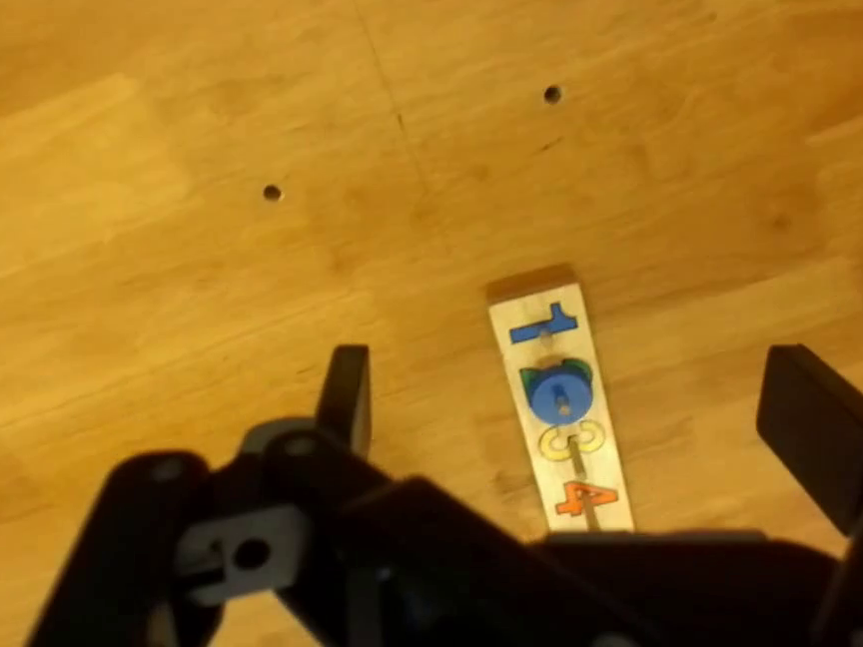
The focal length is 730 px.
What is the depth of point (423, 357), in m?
0.442
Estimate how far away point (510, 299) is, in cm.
42.1
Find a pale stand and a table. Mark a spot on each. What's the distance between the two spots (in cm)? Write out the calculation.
Pale stand: at (524, 355), depth ~ 43.3 cm
Table: at (98, 328), depth ~ 43.1 cm
Gap in the image plane ~ 25.1 cm
Depth gap = 43.3 - 43.1 = 0.2 cm
Total distance = sqrt(gap in the image plane**2 + depth gap**2) = sqrt(25.1**2 + 0.2**2) = 25.1 cm
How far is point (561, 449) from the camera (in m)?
0.460
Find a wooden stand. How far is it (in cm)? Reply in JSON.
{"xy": [553, 472], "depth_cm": 46.7}
